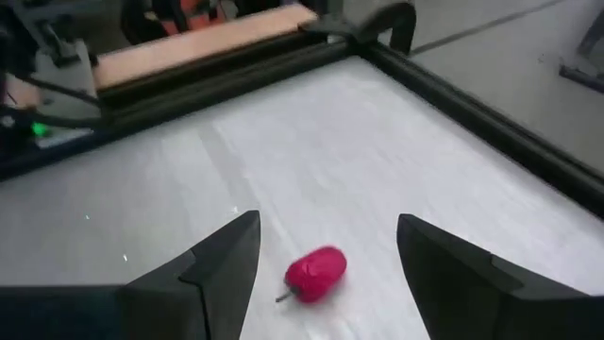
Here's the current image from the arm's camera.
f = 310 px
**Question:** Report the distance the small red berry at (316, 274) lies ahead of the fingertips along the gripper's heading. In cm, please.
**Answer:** 4.7

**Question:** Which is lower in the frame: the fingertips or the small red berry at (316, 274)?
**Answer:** The small red berry at (316, 274)

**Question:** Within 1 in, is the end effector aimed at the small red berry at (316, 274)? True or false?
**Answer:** False

